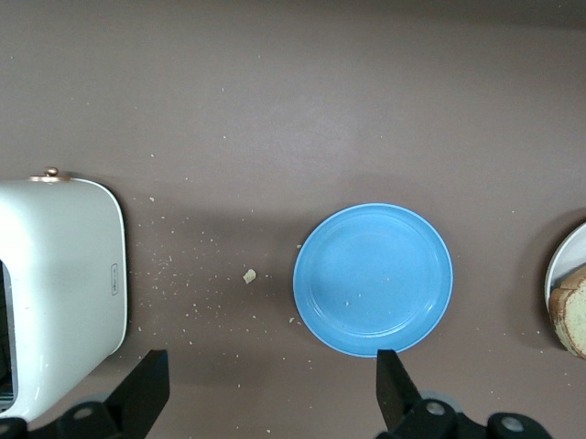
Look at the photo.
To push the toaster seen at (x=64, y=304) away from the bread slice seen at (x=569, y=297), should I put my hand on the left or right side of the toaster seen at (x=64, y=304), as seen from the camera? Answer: right
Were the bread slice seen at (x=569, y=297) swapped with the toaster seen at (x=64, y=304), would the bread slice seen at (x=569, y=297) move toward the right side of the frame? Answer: no
